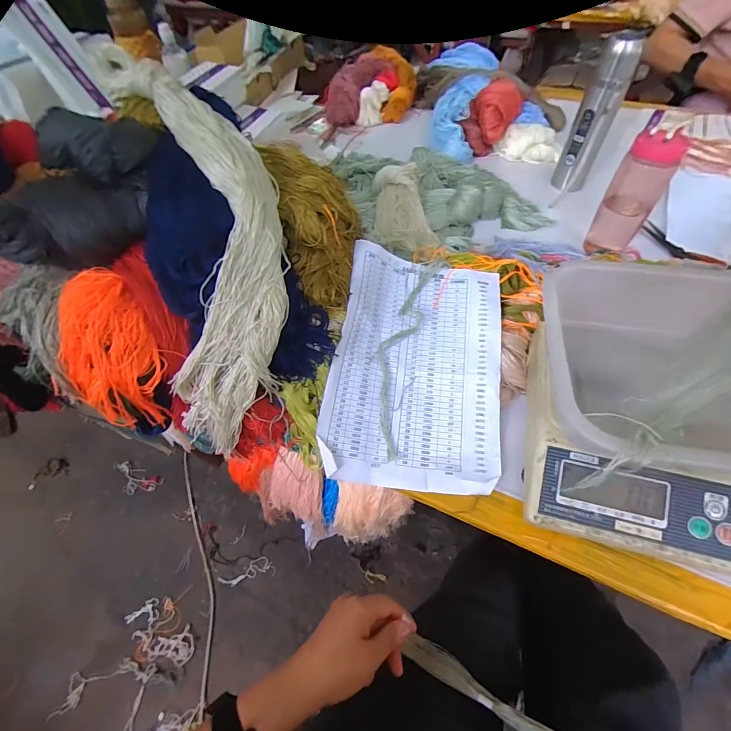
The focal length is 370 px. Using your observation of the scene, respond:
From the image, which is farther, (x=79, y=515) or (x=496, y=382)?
(x=79, y=515)

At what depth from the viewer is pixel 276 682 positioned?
0.326m

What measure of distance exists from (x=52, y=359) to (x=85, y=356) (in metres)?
0.067

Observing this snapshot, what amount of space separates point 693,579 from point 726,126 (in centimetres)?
108.7

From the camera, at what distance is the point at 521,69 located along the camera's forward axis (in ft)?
6.204

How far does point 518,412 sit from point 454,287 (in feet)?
0.592

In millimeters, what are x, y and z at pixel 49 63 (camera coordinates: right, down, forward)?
(-565, -539, 656)

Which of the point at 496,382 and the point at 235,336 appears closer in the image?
the point at 235,336

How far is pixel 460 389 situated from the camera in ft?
1.444

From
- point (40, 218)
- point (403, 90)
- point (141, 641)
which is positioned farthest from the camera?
point (403, 90)

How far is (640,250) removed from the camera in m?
0.625

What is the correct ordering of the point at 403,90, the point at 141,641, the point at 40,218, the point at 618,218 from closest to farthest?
the point at 40,218 < the point at 618,218 < the point at 141,641 < the point at 403,90

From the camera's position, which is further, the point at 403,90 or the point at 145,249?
the point at 403,90

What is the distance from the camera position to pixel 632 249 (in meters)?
0.620

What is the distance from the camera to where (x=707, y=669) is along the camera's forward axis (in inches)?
31.53

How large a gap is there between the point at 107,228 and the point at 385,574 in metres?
0.912

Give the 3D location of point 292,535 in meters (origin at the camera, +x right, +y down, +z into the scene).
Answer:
(-0.192, 0.446, 0.962)

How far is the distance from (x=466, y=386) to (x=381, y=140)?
73.6 cm

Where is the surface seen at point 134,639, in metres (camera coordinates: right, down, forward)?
(-0.526, 0.625, 0.837)

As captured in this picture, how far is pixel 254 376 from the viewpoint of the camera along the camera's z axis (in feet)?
1.229

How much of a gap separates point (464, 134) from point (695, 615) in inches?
34.05

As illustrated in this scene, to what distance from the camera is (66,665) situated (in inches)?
34.65

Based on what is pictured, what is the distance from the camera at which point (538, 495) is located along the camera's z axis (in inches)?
14.03
